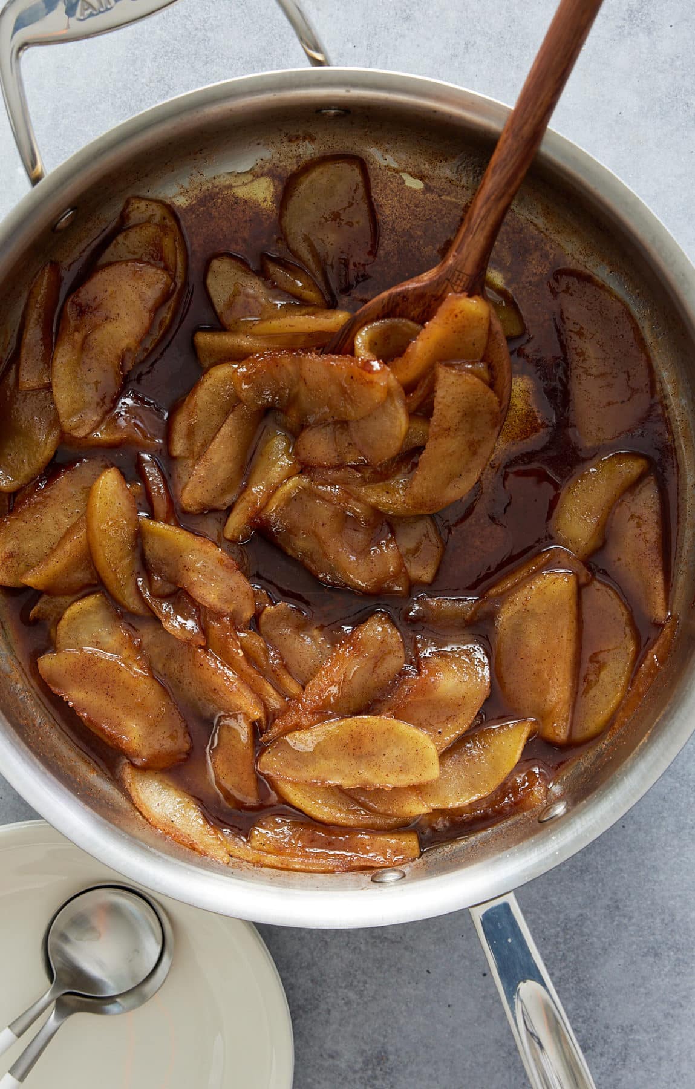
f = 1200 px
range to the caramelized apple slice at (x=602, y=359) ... 0.470 metres
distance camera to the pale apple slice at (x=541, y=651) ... 0.476 metres
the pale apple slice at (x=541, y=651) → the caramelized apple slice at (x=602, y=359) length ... 0.117 metres
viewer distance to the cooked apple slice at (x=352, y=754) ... 0.465 metres
